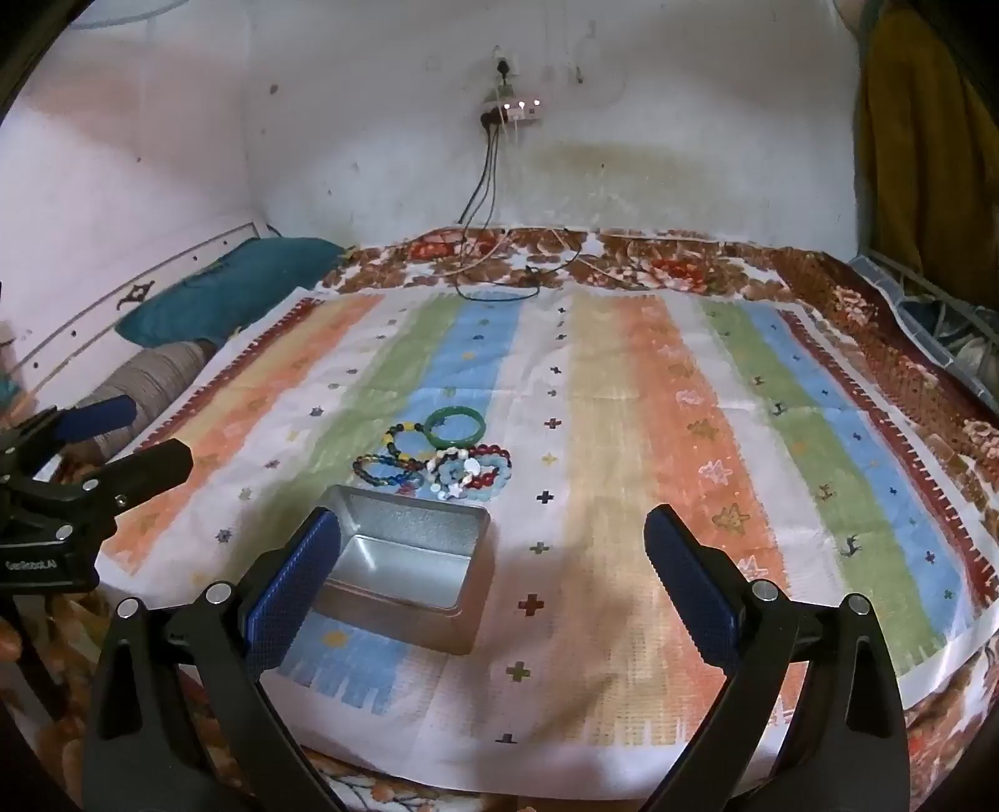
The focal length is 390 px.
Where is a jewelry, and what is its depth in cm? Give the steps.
Pixel: (445, 413)
Endpoints: (422, 429), (485, 426)
Size in pixels = √((485 - 422)² + (429 - 426)²) = 63 px
Physical size ≈ 7.7 cm
Distance from the camera = focal length × physical size / size in pixels = 390 × 7.7 / 63 = 47.7 cm
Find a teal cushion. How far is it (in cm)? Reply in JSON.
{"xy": [237, 288], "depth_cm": 77.8}
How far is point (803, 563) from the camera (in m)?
0.253
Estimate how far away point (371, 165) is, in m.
0.988
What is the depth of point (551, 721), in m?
0.184
